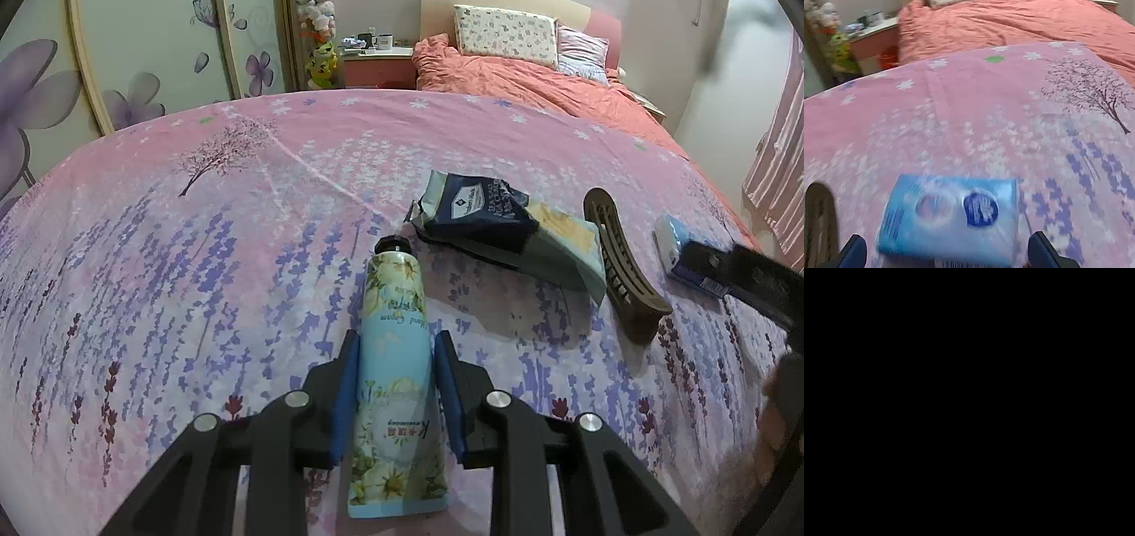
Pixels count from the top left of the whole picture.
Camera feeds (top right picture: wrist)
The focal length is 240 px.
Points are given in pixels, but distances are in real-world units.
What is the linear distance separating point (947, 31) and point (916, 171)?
3.956ft

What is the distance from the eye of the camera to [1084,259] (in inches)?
4.24

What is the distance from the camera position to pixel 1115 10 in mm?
1826

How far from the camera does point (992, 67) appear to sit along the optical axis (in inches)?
10.67

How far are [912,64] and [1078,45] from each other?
23.4 cm

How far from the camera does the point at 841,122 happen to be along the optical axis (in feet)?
0.77

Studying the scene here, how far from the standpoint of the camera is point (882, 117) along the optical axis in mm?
228

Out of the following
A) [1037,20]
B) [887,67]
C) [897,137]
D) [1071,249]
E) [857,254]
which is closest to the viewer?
[857,254]

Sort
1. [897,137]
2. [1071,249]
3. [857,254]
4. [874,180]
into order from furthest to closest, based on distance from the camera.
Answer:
1. [897,137]
2. [874,180]
3. [1071,249]
4. [857,254]

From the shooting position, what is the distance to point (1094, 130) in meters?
0.18

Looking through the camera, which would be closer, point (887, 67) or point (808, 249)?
point (808, 249)

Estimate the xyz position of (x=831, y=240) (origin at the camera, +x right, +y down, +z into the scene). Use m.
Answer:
(-0.086, 0.064, 0.121)

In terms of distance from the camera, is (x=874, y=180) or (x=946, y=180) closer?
(x=946, y=180)

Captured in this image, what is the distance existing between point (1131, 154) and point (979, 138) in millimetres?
123

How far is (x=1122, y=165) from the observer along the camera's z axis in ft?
0.49

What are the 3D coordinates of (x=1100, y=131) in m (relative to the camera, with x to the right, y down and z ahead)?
(0.107, -0.006, 0.177)

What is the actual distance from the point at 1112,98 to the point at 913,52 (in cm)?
102.9

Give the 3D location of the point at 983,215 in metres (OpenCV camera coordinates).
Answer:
(0.007, 0.039, 0.113)

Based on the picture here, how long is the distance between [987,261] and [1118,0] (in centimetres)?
313.9

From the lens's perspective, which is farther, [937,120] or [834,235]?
[937,120]

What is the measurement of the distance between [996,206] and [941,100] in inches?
5.58

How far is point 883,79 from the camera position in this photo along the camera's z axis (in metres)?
0.29

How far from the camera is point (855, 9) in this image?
1740mm
